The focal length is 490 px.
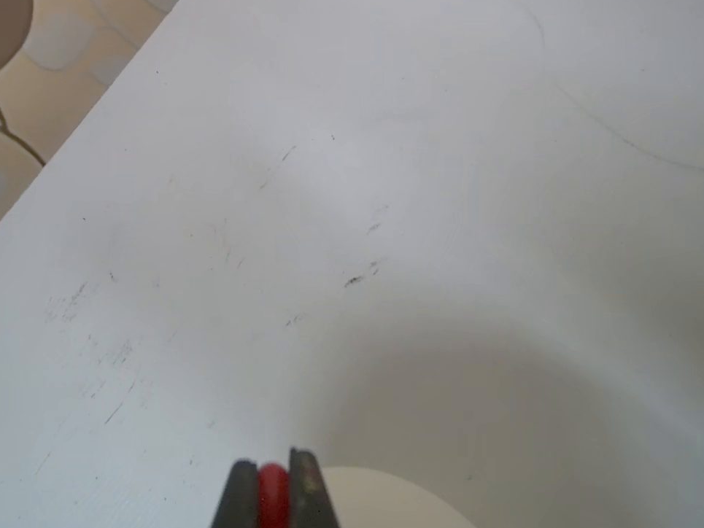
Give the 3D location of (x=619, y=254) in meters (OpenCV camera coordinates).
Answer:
(0.111, -0.006, 0.236)

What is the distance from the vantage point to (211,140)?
13.47 inches

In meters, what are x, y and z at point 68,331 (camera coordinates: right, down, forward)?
(-0.205, 0.046, 0.330)

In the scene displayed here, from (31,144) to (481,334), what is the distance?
47.5 centimetres

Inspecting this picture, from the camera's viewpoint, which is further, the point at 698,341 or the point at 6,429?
the point at 6,429

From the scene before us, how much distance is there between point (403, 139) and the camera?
28.9 cm

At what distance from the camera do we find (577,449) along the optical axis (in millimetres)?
219

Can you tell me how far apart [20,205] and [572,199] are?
1.411 ft

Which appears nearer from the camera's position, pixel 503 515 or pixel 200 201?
pixel 503 515

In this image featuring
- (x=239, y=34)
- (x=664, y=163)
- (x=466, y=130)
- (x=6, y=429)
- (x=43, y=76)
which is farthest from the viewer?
(x=43, y=76)

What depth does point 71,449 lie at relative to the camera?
297mm

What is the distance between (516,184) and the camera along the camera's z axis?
0.852ft

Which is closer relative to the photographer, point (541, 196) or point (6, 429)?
point (541, 196)

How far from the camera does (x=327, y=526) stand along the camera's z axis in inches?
2.86

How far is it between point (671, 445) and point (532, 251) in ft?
0.27

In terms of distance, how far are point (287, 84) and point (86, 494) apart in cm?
27.6

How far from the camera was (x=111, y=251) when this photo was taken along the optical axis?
13.39 inches

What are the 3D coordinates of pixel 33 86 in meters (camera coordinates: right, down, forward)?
(-0.320, -0.166, 0.431)

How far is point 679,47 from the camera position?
0.26 meters

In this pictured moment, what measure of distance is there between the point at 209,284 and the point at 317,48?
6.77 inches

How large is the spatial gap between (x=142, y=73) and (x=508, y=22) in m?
0.30

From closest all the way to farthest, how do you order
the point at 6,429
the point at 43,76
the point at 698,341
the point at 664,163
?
the point at 698,341, the point at 664,163, the point at 6,429, the point at 43,76

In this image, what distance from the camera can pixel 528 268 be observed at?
245 millimetres
